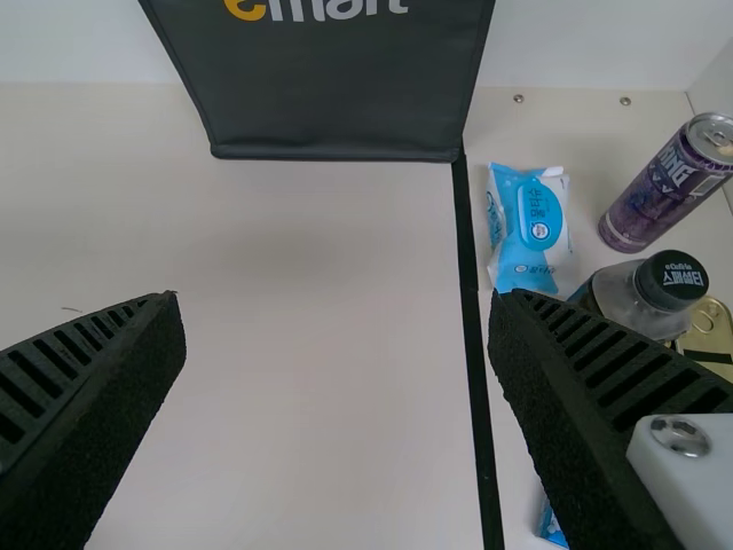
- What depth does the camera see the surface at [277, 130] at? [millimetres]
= 505
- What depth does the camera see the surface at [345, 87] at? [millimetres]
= 447
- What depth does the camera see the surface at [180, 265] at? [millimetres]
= 483
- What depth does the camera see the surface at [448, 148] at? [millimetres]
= 529
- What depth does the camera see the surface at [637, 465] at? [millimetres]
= 60
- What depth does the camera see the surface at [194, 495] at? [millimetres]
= 388
